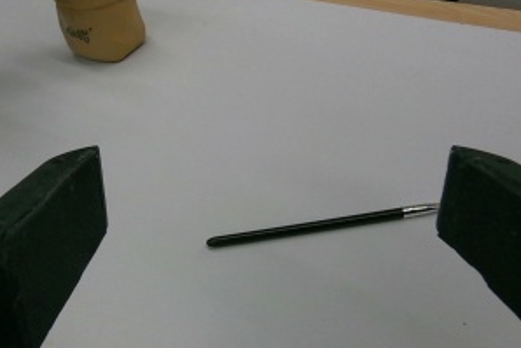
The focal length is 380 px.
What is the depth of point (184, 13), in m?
0.46
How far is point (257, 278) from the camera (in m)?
0.20
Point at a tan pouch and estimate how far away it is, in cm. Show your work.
Position in the image: (102, 27)
Edge pixels: (59, 24), (135, 2)
Size in the image = √((135 - 59)² + (24 - 2)²) = 79 px
Real size ≈ 7.7 cm
Distance from the camera = focal length · real size / size in the image = 380 · 7.7 / 79 = 37.0 cm
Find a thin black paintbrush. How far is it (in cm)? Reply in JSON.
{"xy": [401, 212], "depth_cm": 22.0}
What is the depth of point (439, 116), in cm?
28.0
